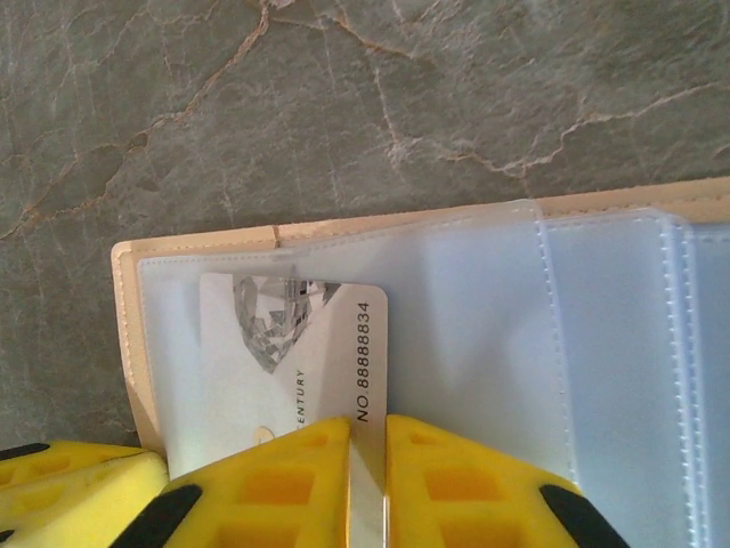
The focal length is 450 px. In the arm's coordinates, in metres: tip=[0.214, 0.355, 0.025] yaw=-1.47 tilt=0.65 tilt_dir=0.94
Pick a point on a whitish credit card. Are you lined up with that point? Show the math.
Whitish credit card: at (294, 348)
Where the gripper would land if it went straight down: (371, 438)
Gap right in the image ≈ -0.017 m
Gap up in the image ≈ 0.018 m
Image right, in the arm's axes = (cos(yaw), sin(yaw)) = (cos(-1.47), sin(-1.47)) = (0.101, -0.995)
Image up, in the arm's axes = (-sin(yaw), cos(yaw)) = (0.995, 0.101)
Move = gap right × image right + gap up × image up = -0.017 × (0.101, -0.995) + 0.018 × (0.995, 0.101) = (0.016, 0.019) m
Goal = tip + move = (0.214, 0.355) + (0.016, 0.019) = (0.230, 0.374) m
Distance to move = √(0.016² + 0.019²) = 0.025 m
Lined up (within 0.02 m)? 0.025 ≥ 0.02, so no
